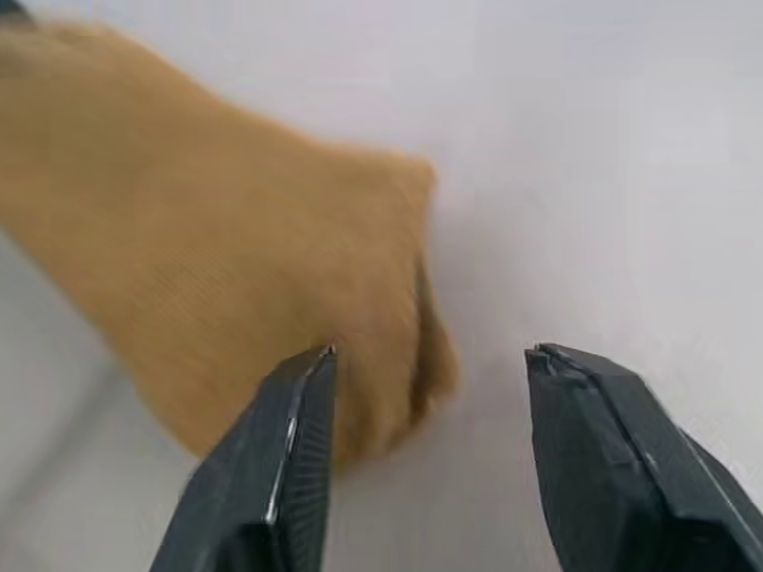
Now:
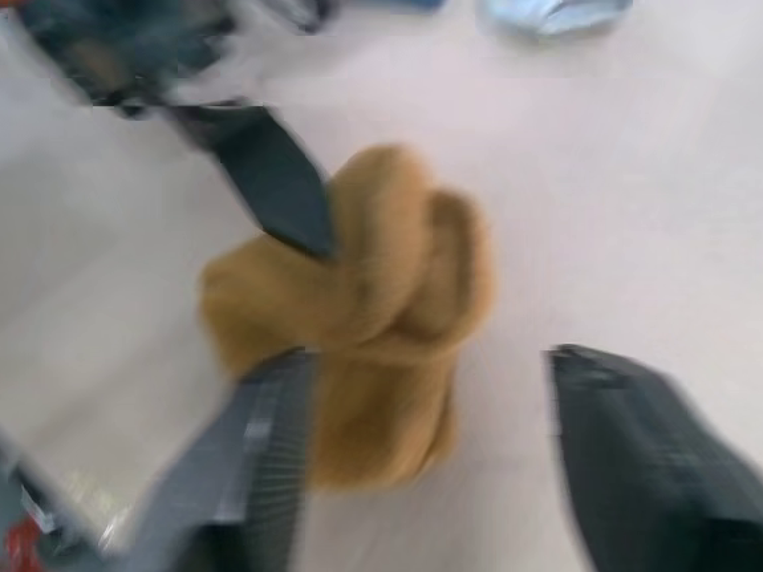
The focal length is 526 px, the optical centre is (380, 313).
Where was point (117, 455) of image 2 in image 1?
[5, 536]
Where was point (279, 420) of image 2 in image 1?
on the gripper
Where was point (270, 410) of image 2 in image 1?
on the gripper
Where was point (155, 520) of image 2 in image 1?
on the gripper
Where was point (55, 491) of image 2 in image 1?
out of view
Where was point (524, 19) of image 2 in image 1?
out of view
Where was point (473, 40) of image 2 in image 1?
out of view
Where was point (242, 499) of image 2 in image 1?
on the gripper
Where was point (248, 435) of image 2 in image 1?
on the gripper
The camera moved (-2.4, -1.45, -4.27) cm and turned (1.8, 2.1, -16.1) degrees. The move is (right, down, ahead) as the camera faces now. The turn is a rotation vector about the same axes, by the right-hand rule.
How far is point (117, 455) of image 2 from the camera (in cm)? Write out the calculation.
In image 1: (5, 536)
Lens distortion: small
With the camera's turn undone = (5, 536) rotated by (-1.8, -2.1, 16.1) degrees = (-81, 442)
Shift in x = -81 − 117 = -198 px
Pixels from centre = -81 − 380 = -461 px
Depth = (focal length × move right − pixels from centre × move ahead) / shift = (526 × (-2.4) − (-461) × (-4.27)) / (-198) = (-1262.4 − 1968.47) / (-198) = -3230.87 / (-198) = 16.3 cm
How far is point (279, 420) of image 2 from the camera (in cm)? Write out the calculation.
In image 1: it moves with the camera, so can't triangulate
Depth by eye ≈ 7.3 cm
